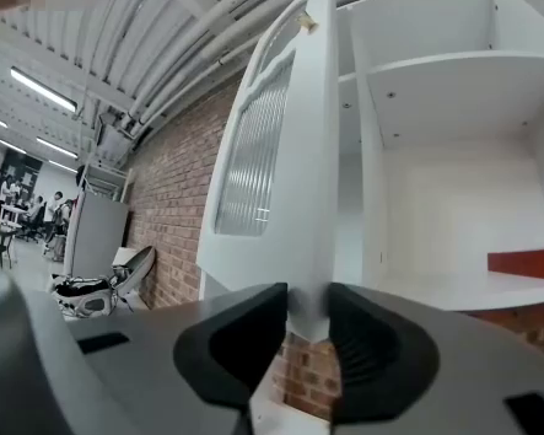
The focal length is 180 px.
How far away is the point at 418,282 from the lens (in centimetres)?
31.2

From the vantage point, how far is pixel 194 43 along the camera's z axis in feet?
3.311

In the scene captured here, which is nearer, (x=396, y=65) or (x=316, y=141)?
(x=316, y=141)

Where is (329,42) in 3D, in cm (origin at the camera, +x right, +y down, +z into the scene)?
(5.0, -17.1, 12.9)

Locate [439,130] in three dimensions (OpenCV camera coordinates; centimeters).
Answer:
(35.0, -17.8, 26.8)

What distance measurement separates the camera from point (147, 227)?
1479 millimetres

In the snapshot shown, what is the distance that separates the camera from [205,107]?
1.332 metres

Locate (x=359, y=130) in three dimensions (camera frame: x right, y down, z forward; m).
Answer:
(0.185, -0.187, 0.343)

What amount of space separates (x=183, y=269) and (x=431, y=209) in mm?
1101

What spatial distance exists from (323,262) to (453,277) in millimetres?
373

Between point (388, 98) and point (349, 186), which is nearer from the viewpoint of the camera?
point (388, 98)

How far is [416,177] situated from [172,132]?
2063 mm

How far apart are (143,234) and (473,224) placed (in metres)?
2.014

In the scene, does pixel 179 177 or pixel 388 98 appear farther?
pixel 179 177

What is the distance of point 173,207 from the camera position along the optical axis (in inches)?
47.89

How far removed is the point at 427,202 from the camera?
12.43 inches

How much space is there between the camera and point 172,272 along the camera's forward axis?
1064 millimetres

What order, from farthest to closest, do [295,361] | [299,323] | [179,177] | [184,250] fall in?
[179,177] → [184,250] → [295,361] → [299,323]

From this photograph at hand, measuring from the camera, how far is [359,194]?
41.7 cm

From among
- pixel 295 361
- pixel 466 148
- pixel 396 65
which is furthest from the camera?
pixel 295 361

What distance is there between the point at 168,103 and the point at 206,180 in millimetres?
1247

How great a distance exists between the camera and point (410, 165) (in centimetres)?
34.6

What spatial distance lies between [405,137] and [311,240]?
390 mm
